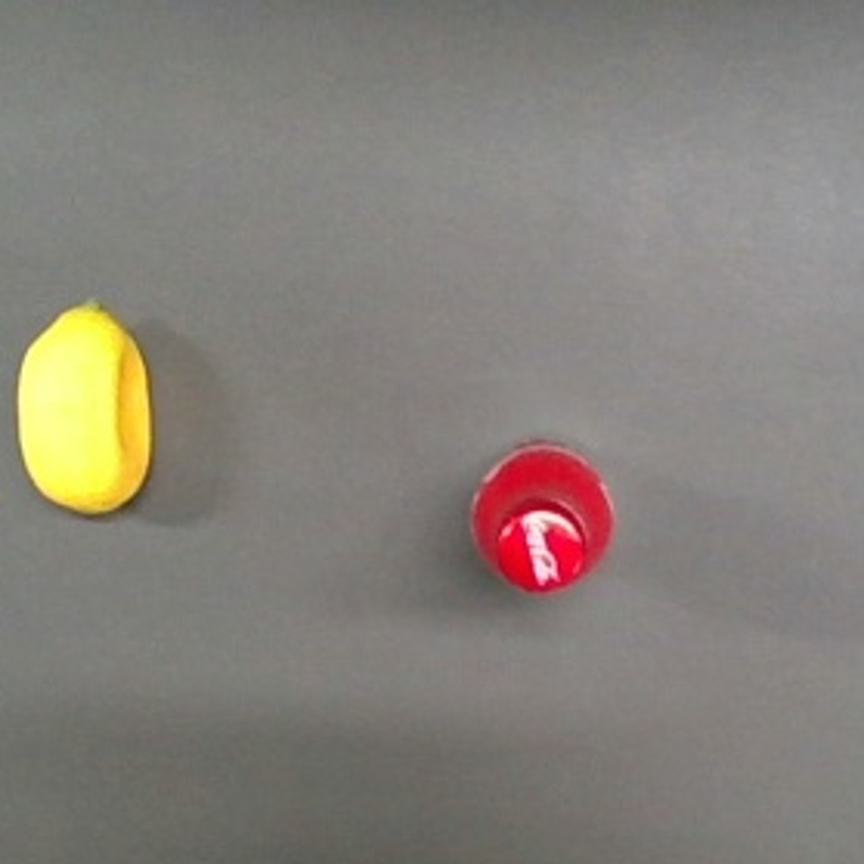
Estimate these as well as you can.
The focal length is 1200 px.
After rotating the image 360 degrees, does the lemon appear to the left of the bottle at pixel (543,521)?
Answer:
Yes
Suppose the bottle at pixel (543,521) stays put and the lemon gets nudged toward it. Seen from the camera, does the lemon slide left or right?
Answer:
Right
